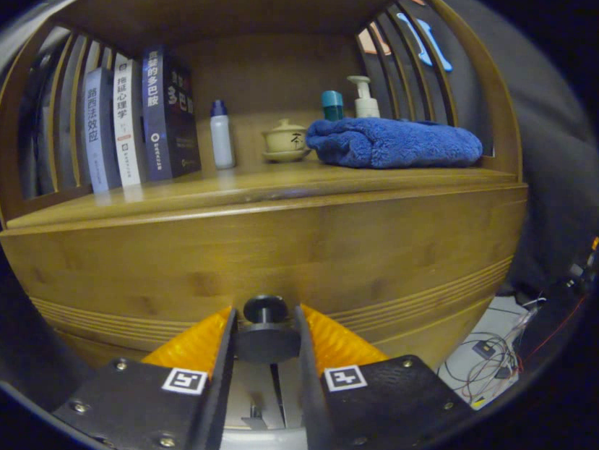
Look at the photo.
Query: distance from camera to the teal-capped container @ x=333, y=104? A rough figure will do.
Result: 35 centimetres.
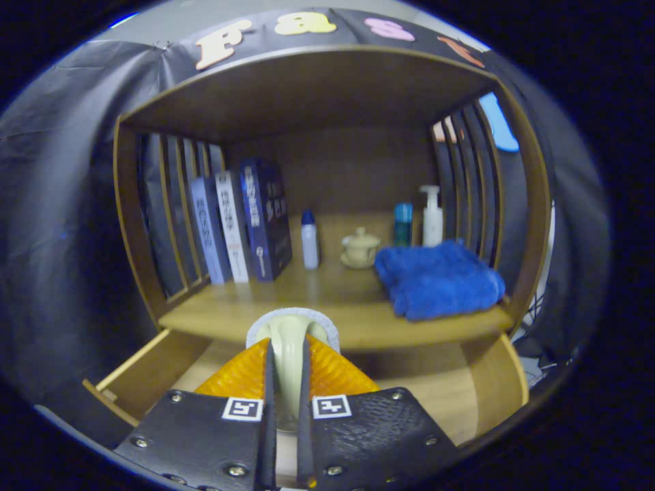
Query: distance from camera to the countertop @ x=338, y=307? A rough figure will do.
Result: 31 centimetres.
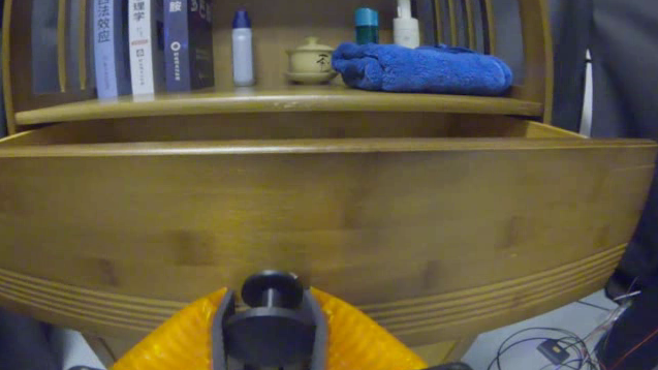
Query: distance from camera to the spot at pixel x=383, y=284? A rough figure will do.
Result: 15 centimetres.
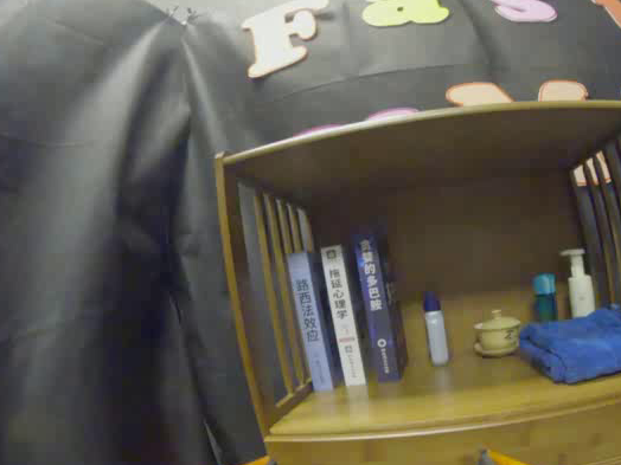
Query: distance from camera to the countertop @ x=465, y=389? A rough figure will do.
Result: 43 centimetres.
